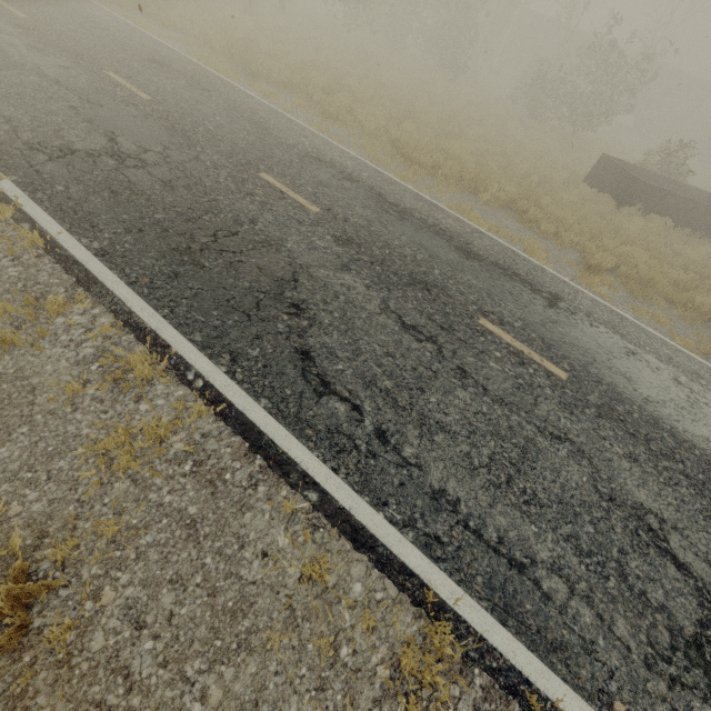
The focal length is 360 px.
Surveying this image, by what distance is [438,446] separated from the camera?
388 centimetres

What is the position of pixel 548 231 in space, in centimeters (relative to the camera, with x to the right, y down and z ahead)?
(526, -338, 970)

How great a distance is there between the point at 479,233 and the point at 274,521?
753 centimetres

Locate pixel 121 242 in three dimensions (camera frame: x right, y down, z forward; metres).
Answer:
(-3.07, -1.48, 4.66)

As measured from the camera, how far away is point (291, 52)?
1469 centimetres

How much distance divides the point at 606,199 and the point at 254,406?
1494 cm

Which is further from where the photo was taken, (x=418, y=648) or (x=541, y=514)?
(x=541, y=514)

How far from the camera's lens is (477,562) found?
321cm

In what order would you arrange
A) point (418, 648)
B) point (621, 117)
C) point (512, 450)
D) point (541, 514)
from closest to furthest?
point (418, 648)
point (541, 514)
point (512, 450)
point (621, 117)

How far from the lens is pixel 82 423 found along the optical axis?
323 cm

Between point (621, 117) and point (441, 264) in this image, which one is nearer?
point (441, 264)

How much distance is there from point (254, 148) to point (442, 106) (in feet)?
46.7

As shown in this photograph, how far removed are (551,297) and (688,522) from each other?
4.22 metres

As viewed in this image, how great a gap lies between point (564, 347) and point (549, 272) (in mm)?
2814

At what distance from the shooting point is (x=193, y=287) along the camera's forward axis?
4477 millimetres

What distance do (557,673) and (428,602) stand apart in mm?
1107

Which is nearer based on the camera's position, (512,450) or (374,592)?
(374,592)

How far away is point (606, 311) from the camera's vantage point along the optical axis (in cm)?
734

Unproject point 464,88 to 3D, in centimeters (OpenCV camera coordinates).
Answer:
(708, -1729, 2300)

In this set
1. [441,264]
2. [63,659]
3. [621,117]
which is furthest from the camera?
[621,117]

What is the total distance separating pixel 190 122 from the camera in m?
7.54

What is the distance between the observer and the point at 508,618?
9.79 ft

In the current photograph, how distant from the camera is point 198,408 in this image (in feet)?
11.3
